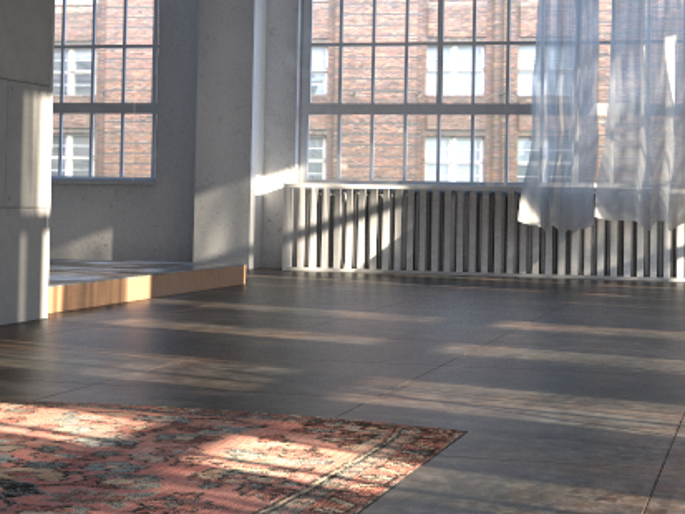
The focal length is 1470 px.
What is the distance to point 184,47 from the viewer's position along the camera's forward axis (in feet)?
49.9

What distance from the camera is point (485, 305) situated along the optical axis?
10072 millimetres

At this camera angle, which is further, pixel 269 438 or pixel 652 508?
pixel 269 438

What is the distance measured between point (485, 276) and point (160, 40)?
4.26 m

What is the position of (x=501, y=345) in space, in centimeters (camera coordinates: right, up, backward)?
(80, -44, -733)

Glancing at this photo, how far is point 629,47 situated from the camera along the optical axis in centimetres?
1365

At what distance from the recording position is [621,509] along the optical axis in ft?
11.4

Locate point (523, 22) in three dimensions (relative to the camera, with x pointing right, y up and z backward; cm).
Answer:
(177, 229, -1418)

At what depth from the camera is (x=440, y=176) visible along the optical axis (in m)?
14.5

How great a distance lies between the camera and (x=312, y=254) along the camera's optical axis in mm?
14536

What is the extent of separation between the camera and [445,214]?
46.4 ft

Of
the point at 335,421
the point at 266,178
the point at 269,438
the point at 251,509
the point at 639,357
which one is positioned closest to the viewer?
the point at 251,509

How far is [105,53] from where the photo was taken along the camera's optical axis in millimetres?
15429

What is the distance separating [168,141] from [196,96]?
554mm

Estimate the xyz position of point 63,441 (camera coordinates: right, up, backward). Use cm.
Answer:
(-78, -52, -423)

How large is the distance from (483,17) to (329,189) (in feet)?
7.49

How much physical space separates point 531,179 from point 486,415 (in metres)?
8.80

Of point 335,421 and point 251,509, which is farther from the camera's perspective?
point 335,421

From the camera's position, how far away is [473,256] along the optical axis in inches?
554

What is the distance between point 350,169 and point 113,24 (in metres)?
3.01

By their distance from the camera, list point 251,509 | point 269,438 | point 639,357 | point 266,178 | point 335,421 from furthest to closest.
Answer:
1. point 266,178
2. point 639,357
3. point 335,421
4. point 269,438
5. point 251,509

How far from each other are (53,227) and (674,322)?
850 cm
